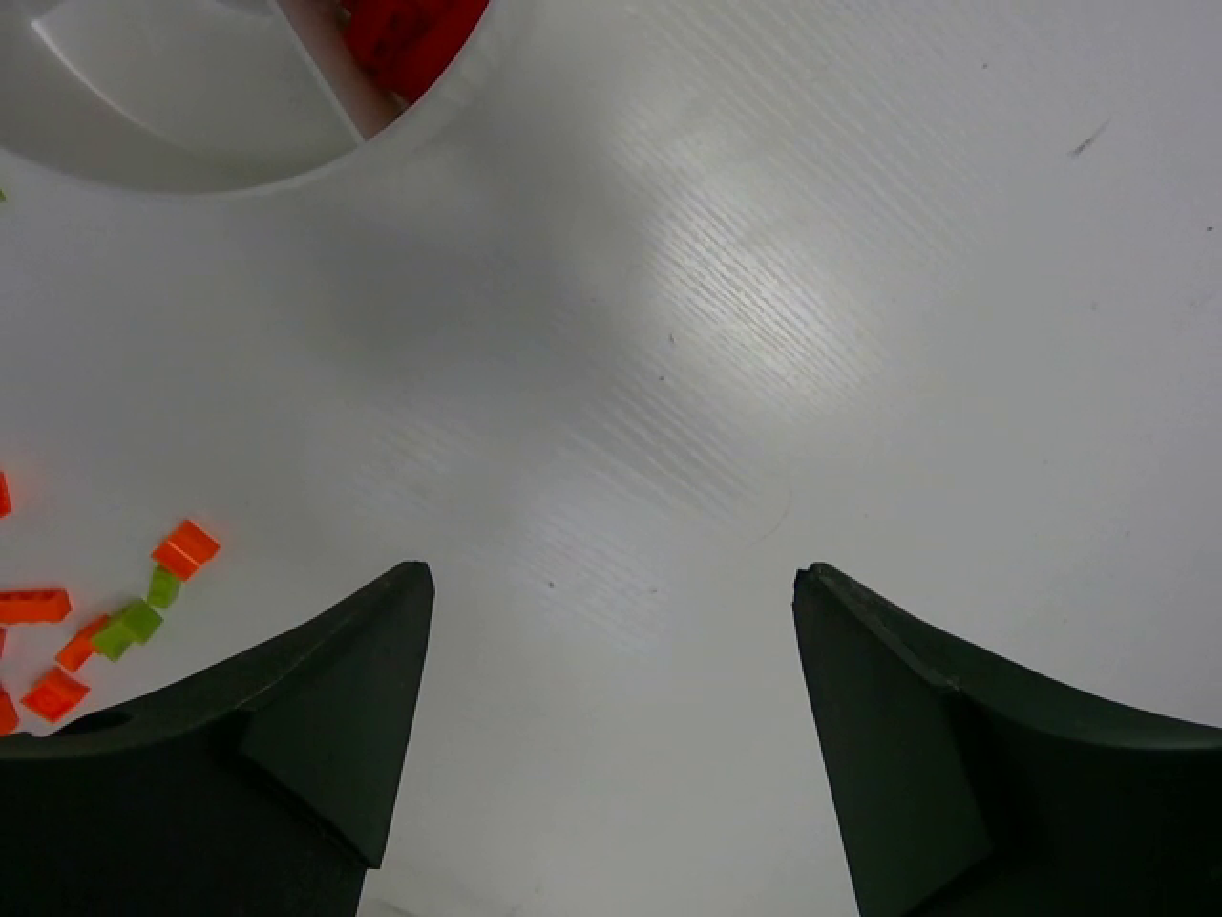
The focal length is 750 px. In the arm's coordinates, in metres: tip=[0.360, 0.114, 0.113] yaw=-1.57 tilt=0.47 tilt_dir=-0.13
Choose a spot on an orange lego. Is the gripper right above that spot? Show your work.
Orange lego: at (188, 549)
Where the gripper would land: (588, 391)
Error right in the image ≈ -0.150 m
Error up in the image ≈ -0.057 m
Image right, in the arm's axes = (cos(yaw), sin(yaw)) = (cos(-1.57), sin(-1.57)) = (0.001, -1.000)
Image up, in the arm's axes = (-sin(yaw), cos(yaw)) = (1.000, 0.001)
Move = error right × image right + error up × image up = -0.150 × (0.001, -1.000) + (-0.057) × (1.000, 0.001) = (-0.057, 0.150) m
Goal = tip + move = (0.360, 0.114) + (-0.057, 0.150) = (0.303, 0.264) m
Distance to move = √((-0.057)² + 0.150²) = 0.160 m
Lined up (within 0.02 m)? 0.160 ≥ 0.02, so no
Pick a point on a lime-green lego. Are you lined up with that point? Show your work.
Lime-green lego: at (163, 587)
Where the gripper would land: (588, 391)
Error right in the image ≈ -0.160 m
Error up in the image ≈ -0.070 m
Image right, in the arm's axes = (cos(yaw), sin(yaw)) = (cos(-1.57), sin(-1.57)) = (0.001, -1.000)
Image up, in the arm's axes = (-sin(yaw), cos(yaw)) = (1.000, 0.001)
Move = error right × image right + error up × image up = -0.160 × (0.001, -1.000) + (-0.070) × (1.000, 0.001) = (-0.070, 0.160) m
Goal = tip + move = (0.360, 0.114) + (-0.070, 0.160) = (0.290, 0.274) m
Distance to move = √((-0.070)² + 0.160²) = 0.175 m
Lined up (within 0.02 m)? 0.175 ≥ 0.02, so no
